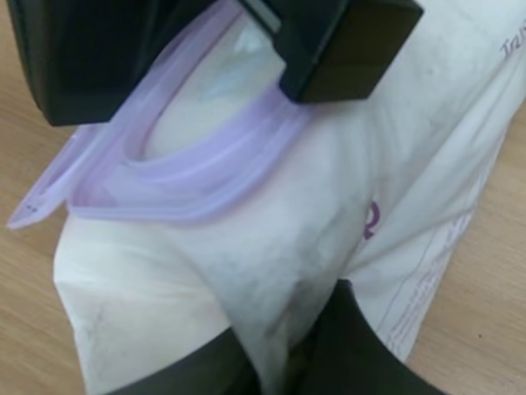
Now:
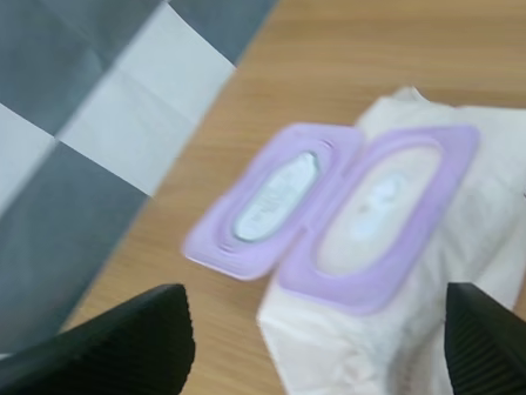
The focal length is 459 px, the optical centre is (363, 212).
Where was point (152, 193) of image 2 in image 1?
out of view
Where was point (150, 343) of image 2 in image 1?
on the gripper
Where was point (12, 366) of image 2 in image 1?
on the gripper
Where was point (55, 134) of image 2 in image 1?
out of view
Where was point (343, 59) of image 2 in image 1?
out of view
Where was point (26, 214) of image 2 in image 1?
out of view
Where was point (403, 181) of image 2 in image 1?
hidden
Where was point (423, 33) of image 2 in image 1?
out of view
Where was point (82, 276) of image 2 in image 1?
out of view
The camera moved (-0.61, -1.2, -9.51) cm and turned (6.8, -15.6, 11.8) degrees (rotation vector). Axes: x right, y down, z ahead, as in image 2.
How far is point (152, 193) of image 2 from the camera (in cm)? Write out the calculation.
In image 1: out of view, so can't triangulate
Depth by eye ≈ 39.6 cm
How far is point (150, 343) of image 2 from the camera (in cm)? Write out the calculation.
In image 1: it moves with the camera, so can't triangulate
Depth by eye ≈ 9.3 cm
